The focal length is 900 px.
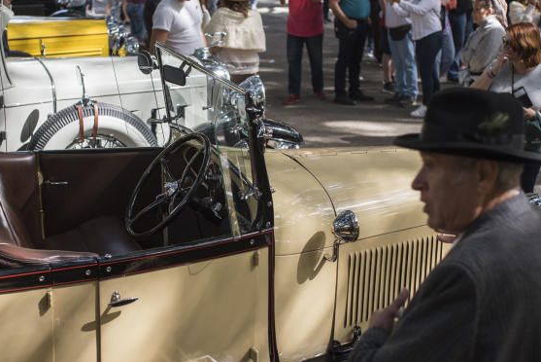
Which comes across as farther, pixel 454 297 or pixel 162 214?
pixel 162 214

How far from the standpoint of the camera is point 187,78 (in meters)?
4.58

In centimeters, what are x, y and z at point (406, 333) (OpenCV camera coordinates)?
(29, 32, 191)

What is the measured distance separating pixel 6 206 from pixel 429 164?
2278mm

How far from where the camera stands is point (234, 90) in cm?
363

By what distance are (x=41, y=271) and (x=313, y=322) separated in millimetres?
1187

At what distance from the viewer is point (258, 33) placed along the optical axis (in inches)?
336

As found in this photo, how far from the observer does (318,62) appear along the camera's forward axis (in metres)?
10.9

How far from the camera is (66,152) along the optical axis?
431 cm

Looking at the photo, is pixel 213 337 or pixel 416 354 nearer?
pixel 416 354

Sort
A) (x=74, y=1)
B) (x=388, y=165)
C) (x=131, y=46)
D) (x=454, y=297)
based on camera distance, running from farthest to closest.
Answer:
(x=74, y=1) > (x=131, y=46) > (x=388, y=165) > (x=454, y=297)

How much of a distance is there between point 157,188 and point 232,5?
459 cm

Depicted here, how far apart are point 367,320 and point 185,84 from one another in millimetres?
1448

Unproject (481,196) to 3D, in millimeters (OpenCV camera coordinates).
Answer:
(465, 33, 2015)

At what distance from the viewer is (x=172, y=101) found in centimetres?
479

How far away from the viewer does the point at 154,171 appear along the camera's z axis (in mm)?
4264

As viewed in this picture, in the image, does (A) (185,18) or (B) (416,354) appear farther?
(A) (185,18)

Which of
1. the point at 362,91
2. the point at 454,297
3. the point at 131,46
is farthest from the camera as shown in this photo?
the point at 362,91

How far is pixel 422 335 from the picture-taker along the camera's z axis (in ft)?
6.13

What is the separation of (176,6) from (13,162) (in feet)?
14.6

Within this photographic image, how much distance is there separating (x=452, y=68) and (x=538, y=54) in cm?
624

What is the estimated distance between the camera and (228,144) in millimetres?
3640

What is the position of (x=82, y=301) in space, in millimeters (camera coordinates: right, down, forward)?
(-668, 425, 3139)
